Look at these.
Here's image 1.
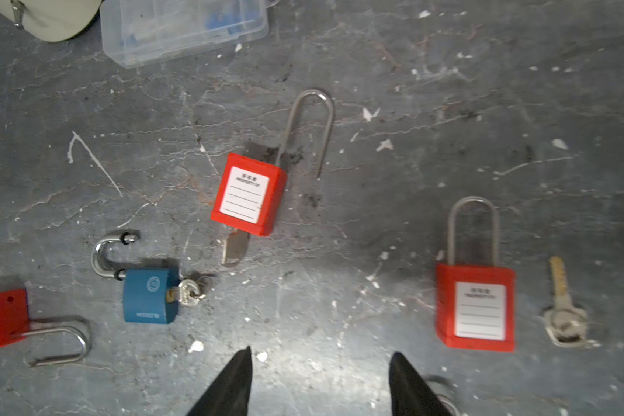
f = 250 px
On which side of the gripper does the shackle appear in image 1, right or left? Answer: right
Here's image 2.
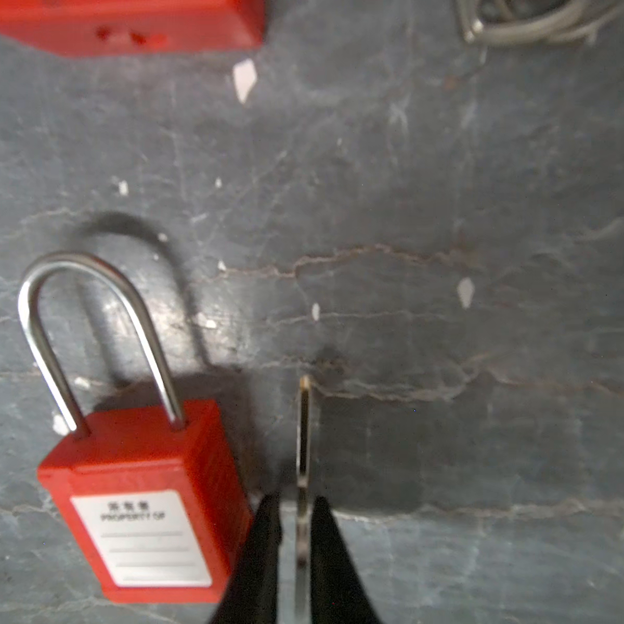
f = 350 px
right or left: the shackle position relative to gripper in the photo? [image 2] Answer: left
